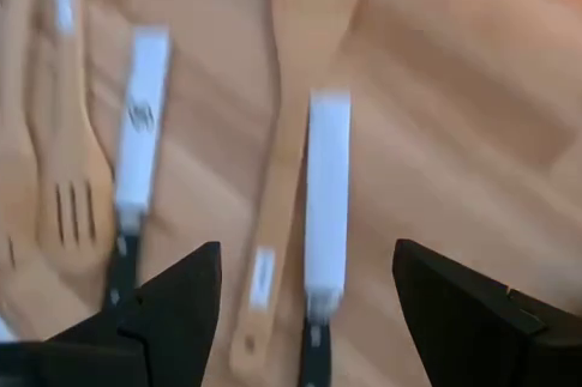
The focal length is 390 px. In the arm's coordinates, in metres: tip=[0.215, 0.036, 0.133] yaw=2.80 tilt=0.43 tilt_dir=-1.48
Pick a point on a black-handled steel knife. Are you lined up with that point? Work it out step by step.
Black-handled steel knife: at (327, 200)
Spot straight below the gripper: (336, 223)
Gap right in the image ≈ -0.006 m
Gap up in the image ≈ 0.015 m
Image right, in the arm's axes = (cos(yaw), sin(yaw)) = (cos(2.80), sin(2.80)) = (-0.942, 0.335)
Image up, in the arm's axes = (-sin(yaw), cos(yaw)) = (-0.335, -0.942)
Move = gap right · image right + gap up · image up = -0.006 · (-0.942, 0.335) + 0.015 · (-0.335, -0.942) = (0.001, -0.016) m
Goal = tip + move = (0.215, 0.036) + (0.001, -0.016) = (0.216, 0.020) m
Length of the move = √(0.001² + (-0.016)²) = 0.016 m
Lined up (within 0.02 m)? 0.016 < 0.02, so yes
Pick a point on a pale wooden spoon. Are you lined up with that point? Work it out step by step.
Pale wooden spoon: at (289, 128)
Spot straight below the gripper: (336, 223)
Gap right in the image ≈ -0.031 m
Gap up in the image ≈ 0.063 m
Image right, in the arm's axes = (cos(yaw), sin(yaw)) = (cos(2.80), sin(2.80)) = (-0.942, 0.335)
Image up, in the arm's axes = (-sin(yaw), cos(yaw)) = (-0.335, -0.942)
Move = gap right · image right + gap up · image up = -0.031 · (-0.942, 0.335) + 0.063 · (-0.335, -0.942) = (0.008, -0.070) m
Goal = tip + move = (0.215, 0.036) + (0.008, -0.070) = (0.223, -0.034) m
Length of the move = √(0.008² + (-0.070)²) = 0.070 m
Lined up (within 0.02 m)? 0.070 ≥ 0.02, so no
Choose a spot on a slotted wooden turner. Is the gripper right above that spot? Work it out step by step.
Slotted wooden turner: at (72, 152)
Spot straight below the gripper: (336, 223)
Gap right in the image ≈ -0.187 m
Gap up in the image ≈ 0.047 m
Image right, in the arm's axes = (cos(yaw), sin(yaw)) = (cos(2.80), sin(2.80)) = (-0.942, 0.335)
Image up, in the arm's axes = (-sin(yaw), cos(yaw)) = (-0.335, -0.942)
Move = gap right · image right + gap up · image up = -0.187 · (-0.942, 0.335) + 0.047 · (-0.335, -0.942) = (0.160, -0.107) m
Goal = tip + move = (0.215, 0.036) + (0.160, -0.107) = (0.375, -0.071) m
Length of the move = √(0.160² + (-0.107)²) = 0.192 m
Lined up (within 0.02 m)? 0.192 ≥ 0.02, so no
